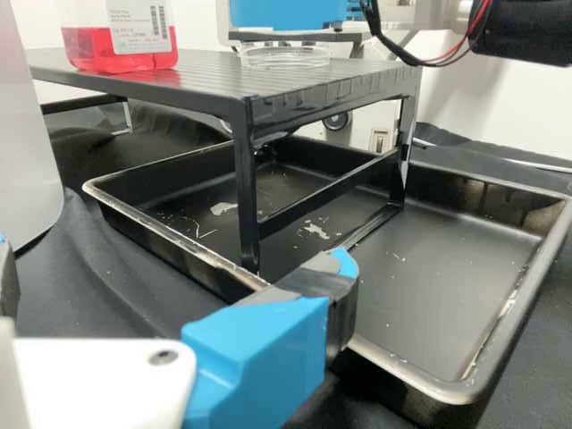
**I wonder if point column 31, row 319 is further away from the camera than point column 44, row 187. Write 1 for yes and 0 for no.**
0

**Of point column 110, row 208 and point column 477, row 89, which has the smaller depth?**
point column 110, row 208

**camera to point column 488, row 208 distance pls
(Unit: centimetres) Leave out the unit.**
38.9

